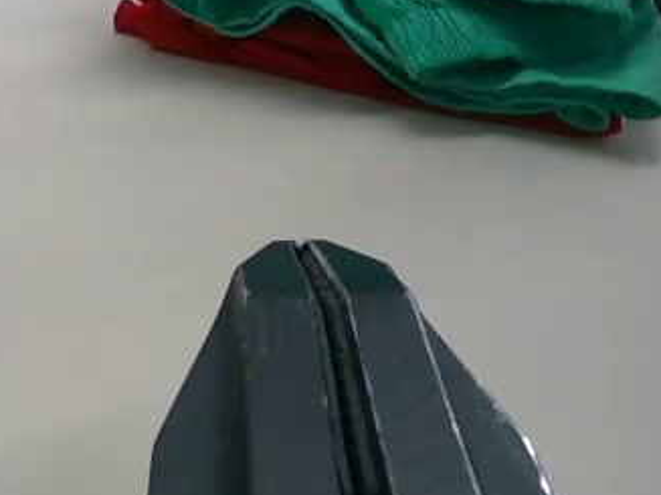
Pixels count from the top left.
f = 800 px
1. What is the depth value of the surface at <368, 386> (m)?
~0.067 meters
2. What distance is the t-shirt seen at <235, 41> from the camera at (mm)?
~349 millimeters
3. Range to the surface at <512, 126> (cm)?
~34.9 centimeters
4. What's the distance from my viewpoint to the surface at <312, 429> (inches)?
~2.5 inches
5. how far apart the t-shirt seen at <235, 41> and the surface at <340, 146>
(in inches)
~3.3 inches
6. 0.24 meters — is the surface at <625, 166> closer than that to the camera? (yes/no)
No
